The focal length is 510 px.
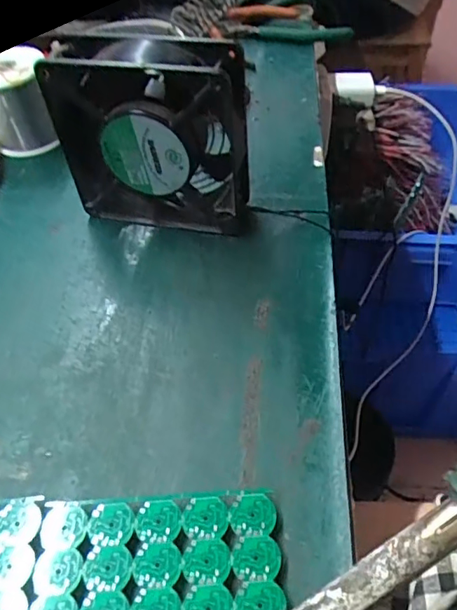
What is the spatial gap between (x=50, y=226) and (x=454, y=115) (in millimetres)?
885

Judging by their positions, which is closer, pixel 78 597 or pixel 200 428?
pixel 78 597

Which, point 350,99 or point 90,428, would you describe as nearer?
point 90,428

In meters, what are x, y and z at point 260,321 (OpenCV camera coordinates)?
(0.020, 0.010, 0.318)

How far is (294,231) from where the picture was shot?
36.3 cm

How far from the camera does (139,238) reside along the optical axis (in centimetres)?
37.1

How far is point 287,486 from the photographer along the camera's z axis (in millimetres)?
251

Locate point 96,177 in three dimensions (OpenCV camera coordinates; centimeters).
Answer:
(-9.5, -9.2, 36.8)

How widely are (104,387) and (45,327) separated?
0.195 ft

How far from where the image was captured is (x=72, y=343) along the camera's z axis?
1.023 ft

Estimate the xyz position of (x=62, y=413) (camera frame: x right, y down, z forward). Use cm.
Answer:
(-9.2, 6.0, 28.2)

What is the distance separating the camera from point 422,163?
102.2cm

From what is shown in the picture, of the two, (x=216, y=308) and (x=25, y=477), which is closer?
(x=25, y=477)

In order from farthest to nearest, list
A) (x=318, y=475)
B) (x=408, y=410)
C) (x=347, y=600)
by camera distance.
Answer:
(x=408, y=410) → (x=318, y=475) → (x=347, y=600)

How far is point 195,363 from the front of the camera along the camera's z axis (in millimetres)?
301

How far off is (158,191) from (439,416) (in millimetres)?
934

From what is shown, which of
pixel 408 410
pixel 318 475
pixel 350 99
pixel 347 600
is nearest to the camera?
pixel 347 600

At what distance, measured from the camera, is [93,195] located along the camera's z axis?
374mm

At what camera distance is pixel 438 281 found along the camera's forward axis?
0.868 meters

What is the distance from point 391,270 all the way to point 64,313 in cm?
65.0

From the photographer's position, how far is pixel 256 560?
0.224m

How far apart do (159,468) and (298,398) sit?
3.27 inches
